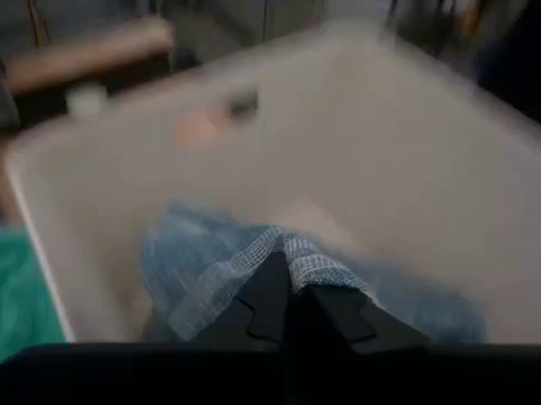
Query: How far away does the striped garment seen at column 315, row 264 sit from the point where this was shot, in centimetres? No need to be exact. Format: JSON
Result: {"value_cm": 9}
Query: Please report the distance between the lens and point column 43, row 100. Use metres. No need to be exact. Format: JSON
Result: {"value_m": 0.55}
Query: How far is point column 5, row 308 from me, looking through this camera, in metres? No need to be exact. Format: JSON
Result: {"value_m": 0.29}
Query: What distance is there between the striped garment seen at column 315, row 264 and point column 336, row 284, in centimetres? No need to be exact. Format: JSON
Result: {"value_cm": 1}
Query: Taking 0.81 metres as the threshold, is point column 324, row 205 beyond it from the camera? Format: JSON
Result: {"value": false}
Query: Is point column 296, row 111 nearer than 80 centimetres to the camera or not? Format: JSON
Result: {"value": true}
